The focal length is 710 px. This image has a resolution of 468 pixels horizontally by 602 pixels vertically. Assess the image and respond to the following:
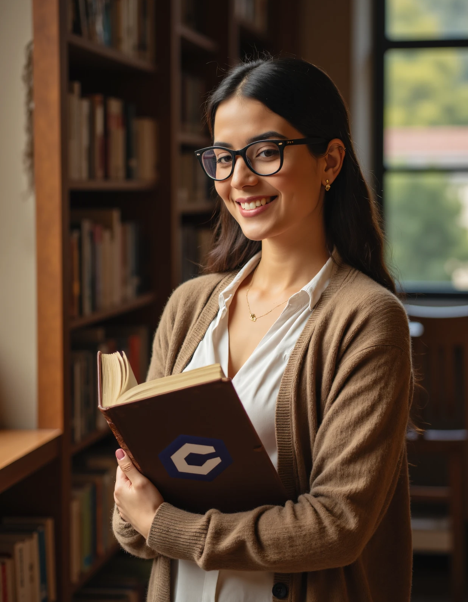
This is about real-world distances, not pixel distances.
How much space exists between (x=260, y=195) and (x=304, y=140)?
0.37 ft

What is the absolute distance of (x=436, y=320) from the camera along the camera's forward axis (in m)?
2.74

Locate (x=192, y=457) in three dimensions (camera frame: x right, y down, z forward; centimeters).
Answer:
(-6, 23, 107)

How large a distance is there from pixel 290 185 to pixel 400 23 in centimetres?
323

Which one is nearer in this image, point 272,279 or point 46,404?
point 272,279

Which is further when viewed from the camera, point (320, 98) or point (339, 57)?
point (339, 57)

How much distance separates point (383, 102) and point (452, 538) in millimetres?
2387

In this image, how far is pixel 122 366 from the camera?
1.08 metres

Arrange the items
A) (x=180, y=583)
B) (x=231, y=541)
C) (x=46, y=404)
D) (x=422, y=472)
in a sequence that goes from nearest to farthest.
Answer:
(x=231, y=541) < (x=180, y=583) < (x=46, y=404) < (x=422, y=472)

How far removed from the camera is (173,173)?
2.69 meters

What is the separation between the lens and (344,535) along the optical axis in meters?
1.03

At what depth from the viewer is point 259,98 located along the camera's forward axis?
115 cm

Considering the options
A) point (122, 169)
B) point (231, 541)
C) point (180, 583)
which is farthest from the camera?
point (122, 169)

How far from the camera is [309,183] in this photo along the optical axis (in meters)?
1.20

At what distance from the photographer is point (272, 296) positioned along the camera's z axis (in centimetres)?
132

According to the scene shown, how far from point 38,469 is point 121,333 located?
781 mm

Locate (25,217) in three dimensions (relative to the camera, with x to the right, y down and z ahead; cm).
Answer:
(-54, -22, 185)

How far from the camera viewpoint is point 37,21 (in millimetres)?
1796

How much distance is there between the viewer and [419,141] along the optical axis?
4035 millimetres

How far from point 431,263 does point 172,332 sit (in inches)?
120

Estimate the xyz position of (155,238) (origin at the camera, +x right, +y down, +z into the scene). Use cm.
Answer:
(-30, -24, 271)

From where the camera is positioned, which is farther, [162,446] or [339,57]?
[339,57]

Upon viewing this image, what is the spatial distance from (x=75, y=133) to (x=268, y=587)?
4.66 feet
